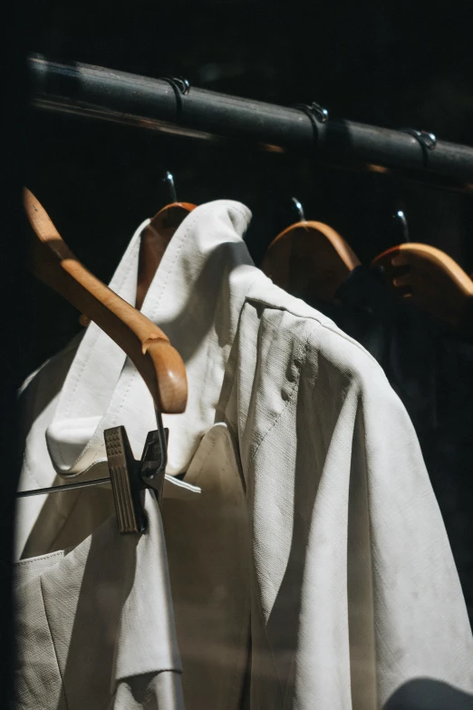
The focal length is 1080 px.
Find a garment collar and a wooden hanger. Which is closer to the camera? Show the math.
Garment collar: pixel (188, 323), depth ≈ 105.3 cm
Wooden hanger: pixel (109, 311), depth ≈ 90.6 cm
Depths: 90.6 < 105.3
Closer to the camera: wooden hanger
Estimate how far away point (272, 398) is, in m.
0.922
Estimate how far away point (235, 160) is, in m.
1.337
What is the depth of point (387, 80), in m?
1.355
